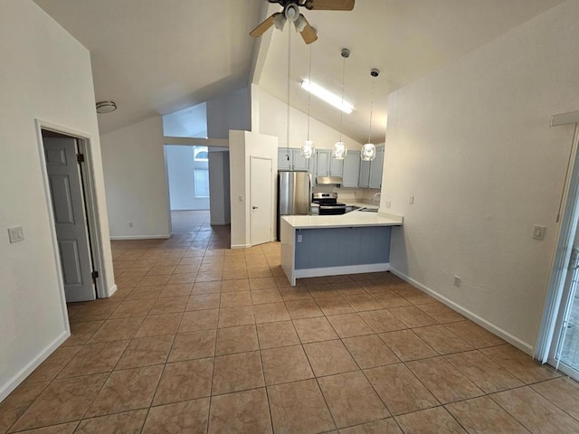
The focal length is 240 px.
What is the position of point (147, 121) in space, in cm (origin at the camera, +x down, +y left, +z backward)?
(-210, 314, -527)

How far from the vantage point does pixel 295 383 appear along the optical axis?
1768 millimetres

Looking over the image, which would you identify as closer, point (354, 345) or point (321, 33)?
point (354, 345)

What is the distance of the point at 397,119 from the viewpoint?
3.55 m

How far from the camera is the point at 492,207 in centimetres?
235

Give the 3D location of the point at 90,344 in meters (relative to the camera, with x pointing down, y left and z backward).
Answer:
(1.15, 1.79, -2.15)

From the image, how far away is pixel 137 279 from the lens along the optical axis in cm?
349

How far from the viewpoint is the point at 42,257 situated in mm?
1976

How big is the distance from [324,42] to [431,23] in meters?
1.50

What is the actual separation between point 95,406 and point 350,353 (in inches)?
74.1

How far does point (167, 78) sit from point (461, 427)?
5169 millimetres

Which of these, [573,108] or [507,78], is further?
[507,78]

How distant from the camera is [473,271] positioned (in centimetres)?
256

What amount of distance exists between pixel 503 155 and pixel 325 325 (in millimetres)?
2369

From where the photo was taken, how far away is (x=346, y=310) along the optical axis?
276 cm

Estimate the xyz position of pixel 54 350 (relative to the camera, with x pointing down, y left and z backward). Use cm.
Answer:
(115, 203, -206)

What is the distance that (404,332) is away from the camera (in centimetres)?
239

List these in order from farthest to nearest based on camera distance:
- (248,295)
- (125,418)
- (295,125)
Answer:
(295,125), (248,295), (125,418)

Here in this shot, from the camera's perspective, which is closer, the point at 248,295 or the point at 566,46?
the point at 566,46

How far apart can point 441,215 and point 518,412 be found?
1903mm

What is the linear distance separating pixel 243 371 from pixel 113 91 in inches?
162

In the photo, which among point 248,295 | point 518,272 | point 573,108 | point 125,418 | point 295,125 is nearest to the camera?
point 125,418

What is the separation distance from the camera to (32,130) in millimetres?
1864
